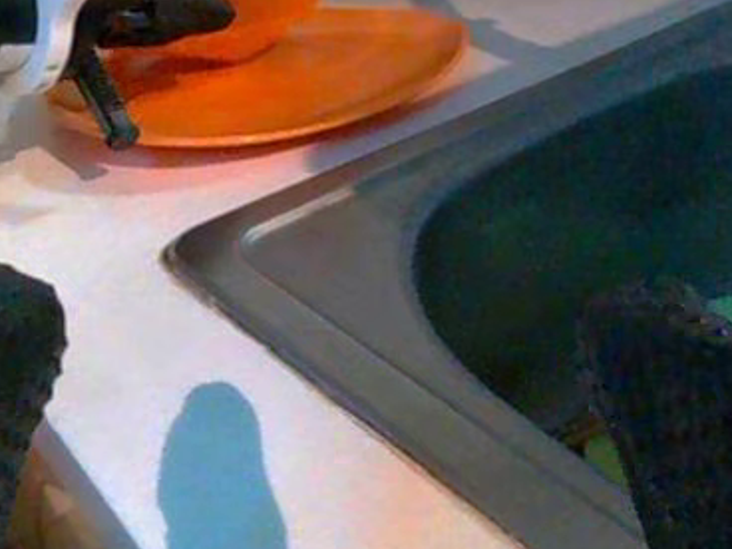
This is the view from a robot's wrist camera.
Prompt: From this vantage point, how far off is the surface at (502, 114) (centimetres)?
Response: 38.3 centimetres or so.

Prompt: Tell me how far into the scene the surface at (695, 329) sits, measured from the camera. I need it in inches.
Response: Somewhere near 3.3 inches.

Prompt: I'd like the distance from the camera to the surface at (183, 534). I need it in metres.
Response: Close to 0.192 metres.

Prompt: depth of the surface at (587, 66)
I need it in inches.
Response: It's roughly 16.8 inches from the lens.

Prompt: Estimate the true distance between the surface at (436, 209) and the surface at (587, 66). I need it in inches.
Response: I'd say 6.2 inches.

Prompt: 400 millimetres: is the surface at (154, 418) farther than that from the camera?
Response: no

